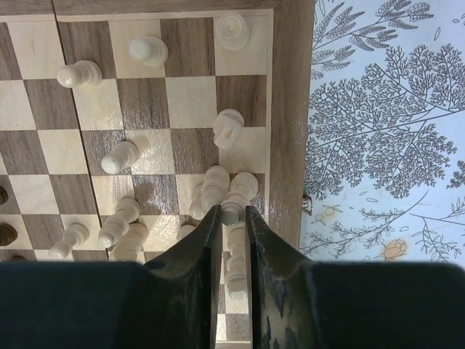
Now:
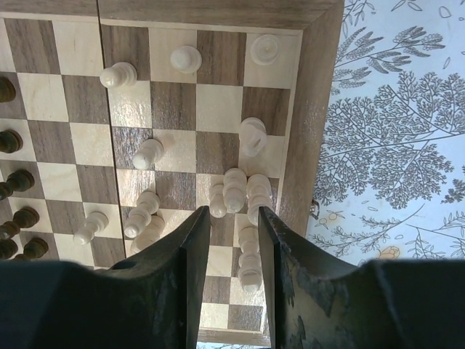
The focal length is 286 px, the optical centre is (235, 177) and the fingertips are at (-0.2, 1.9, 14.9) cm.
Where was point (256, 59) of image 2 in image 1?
[224, 45]
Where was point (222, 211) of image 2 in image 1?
[203, 212]
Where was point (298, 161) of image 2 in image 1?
[283, 153]
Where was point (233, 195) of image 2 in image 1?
[210, 193]
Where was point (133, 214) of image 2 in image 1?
[108, 222]
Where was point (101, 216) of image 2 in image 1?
[80, 227]
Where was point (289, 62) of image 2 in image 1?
[262, 45]
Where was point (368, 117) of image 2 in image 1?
[357, 100]
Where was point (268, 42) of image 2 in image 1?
[231, 21]
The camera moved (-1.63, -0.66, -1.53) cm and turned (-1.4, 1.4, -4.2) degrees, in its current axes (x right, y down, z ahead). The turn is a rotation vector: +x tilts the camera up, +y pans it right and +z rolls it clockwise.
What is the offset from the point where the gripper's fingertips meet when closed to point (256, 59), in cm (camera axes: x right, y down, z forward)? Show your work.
Same point in image 1: (224, 45)
Lens distortion: small
Without the rotation = (224, 45) rotated by (1.4, -1.4, 4.2) degrees = (227, 36)
Shift in x = 227 - 256 = -29 px
Pixels from centre = 227 - 235 = -8 px
Depth = (focal length * move right - pixels from centre * move ahead) / shift = (286 * (-1.63) - (-8) * (-1.53)) / (-29) = (-466.18 - 12.24) / (-29) = -478.42 / (-29) = 16.5 cm
Right of the camera = (x - centre x) * depth / focal length = (256 - 235) * 16.5 / 286 = 1.2 cm
Down from the camera = (y - centre y) * depth / focal length = (59 - 177) * 16.5 / 286 = -6.8 cm
Offset = (right, down, depth) - fingertips = (1.2, -6.8, 16.5) - (-0.2, 1.9, 14.9) = (1.4, -8.7, 1.6) cm
Between the fingers? no
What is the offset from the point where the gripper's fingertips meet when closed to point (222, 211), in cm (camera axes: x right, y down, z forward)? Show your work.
Same point in image 1: (203, 212)
Lens distortion: small
Without the rotation = (203, 212) rotated by (1.4, -1.4, 4.2) degrees = (194, 202)
Shift in x = 194 - 222 = -28 px
Pixels from centre = 194 - 235 = -41 px
Depth = (focal length * move right - pixels from centre * move ahead) / shift = (286 * (-1.63) - (-41) * (-1.53)) / (-28) = (-466.18 - 62.73) / (-28) = -528.91 / (-28) = 18.9 cm
Right of the camera = (x - centre x) * depth / focal length = (222 - 235) * 18.9 / 286 = -0.9 cm
Down from the camera = (y - centre y) * depth / focal length = (211 - 177) * 18.9 / 286 = 2.2 cm
Offset = (right, down, depth) - fingertips = (-0.9, 2.2, 18.9) - (-0.2, 1.9, 14.9) = (-0.7, 0.3, 4.0) cm
Between the fingers? no
